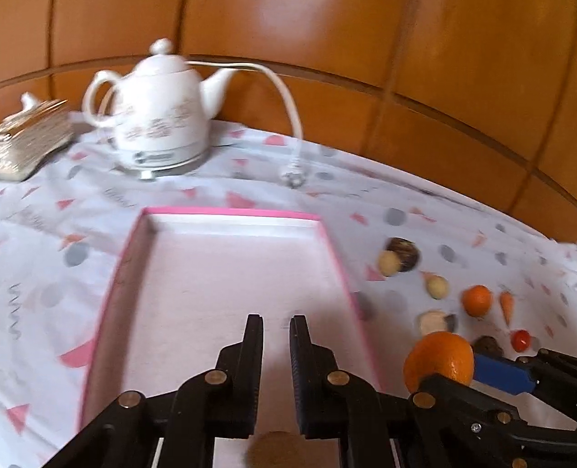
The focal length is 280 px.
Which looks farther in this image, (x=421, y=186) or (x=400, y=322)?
(x=421, y=186)

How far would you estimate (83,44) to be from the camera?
0.373 metres

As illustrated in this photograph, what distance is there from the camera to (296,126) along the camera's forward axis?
35.7 centimetres

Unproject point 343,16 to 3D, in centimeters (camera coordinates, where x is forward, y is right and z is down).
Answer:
(34.3, 9.4, -35.2)

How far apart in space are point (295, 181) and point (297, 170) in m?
0.017

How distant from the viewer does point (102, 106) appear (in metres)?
0.383

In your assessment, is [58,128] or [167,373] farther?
[58,128]

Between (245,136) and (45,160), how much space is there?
379 millimetres

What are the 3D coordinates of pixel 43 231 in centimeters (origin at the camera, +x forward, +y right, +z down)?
(23.2, -28.2, -0.7)

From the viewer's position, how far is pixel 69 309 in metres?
0.177

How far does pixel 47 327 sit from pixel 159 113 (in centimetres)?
27.8

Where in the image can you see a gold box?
[27, 146]

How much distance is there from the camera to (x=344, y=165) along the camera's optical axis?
1.526 feet

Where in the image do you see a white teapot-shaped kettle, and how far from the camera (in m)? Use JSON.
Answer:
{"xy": [159, 114], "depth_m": 0.307}

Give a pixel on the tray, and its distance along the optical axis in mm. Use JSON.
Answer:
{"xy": [231, 213], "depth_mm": 277}

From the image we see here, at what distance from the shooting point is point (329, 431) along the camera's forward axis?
64 millimetres

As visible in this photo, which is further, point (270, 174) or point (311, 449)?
point (270, 174)

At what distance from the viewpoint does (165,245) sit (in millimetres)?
256

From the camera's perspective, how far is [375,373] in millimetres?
166

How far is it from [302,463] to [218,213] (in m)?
0.230
